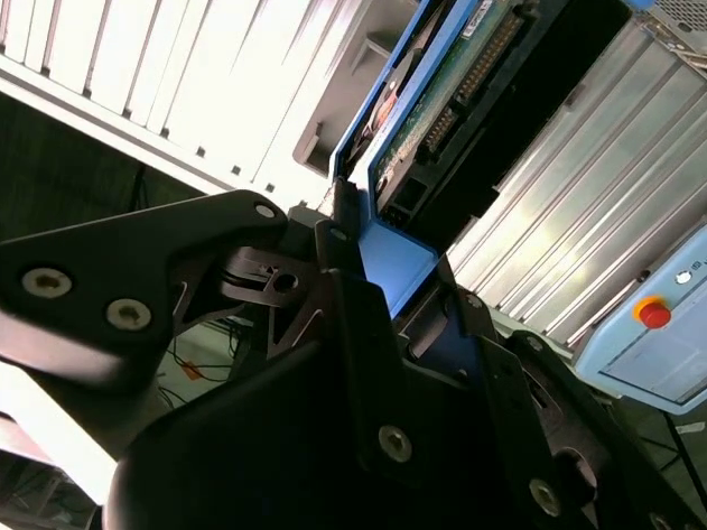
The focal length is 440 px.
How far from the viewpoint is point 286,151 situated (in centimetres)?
46.1

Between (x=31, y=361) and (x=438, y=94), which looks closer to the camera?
(x=31, y=361)

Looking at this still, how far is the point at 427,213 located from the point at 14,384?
0.10 meters

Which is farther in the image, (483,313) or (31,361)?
(483,313)

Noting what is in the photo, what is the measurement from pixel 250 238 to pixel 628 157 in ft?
1.59

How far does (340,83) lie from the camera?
0.41 metres

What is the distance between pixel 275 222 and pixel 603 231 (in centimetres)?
50.2

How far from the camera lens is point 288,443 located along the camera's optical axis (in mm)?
65

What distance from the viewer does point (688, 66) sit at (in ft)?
1.35

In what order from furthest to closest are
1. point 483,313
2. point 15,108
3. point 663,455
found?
point 663,455 → point 15,108 → point 483,313

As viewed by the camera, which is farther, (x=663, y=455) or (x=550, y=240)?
(x=663, y=455)

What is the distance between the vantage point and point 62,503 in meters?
2.12

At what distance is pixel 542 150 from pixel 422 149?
0.38 m

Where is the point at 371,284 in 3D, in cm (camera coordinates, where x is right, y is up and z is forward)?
(0.4, -0.4, 9.8)

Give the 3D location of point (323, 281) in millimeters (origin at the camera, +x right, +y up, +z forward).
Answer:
(-7, -4, 99)

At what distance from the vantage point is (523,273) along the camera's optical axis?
1.762ft

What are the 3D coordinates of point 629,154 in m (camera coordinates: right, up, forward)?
(0.286, 0.115, 0.457)

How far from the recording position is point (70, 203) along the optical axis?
1.39 metres

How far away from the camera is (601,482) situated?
9.4 centimetres

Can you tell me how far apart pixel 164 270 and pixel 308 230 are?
46 millimetres

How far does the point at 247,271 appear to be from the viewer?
104 millimetres

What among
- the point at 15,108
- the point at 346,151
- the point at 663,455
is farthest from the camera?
the point at 663,455

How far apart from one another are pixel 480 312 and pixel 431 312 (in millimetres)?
14
